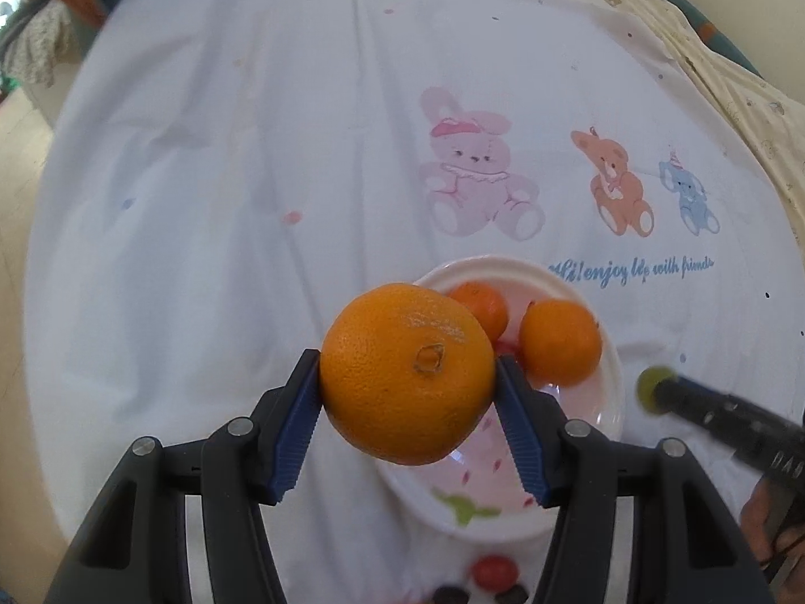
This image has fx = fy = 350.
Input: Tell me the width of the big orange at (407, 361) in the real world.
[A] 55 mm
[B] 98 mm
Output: [A]
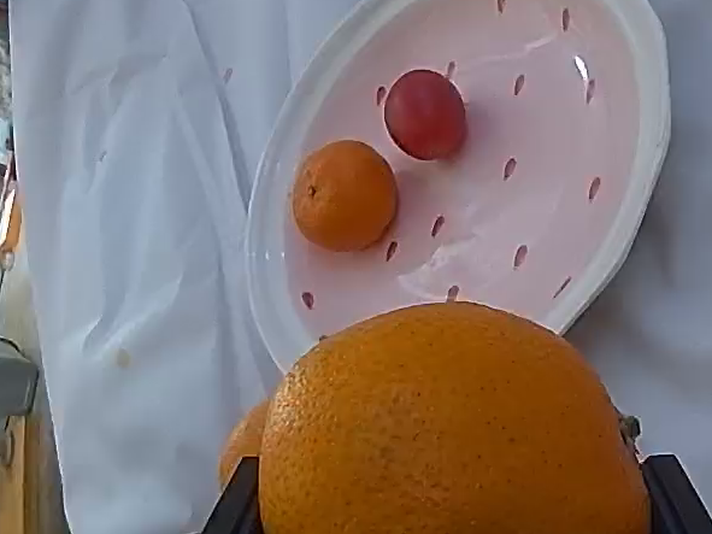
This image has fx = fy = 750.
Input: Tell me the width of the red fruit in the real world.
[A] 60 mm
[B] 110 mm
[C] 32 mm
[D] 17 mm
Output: [C]
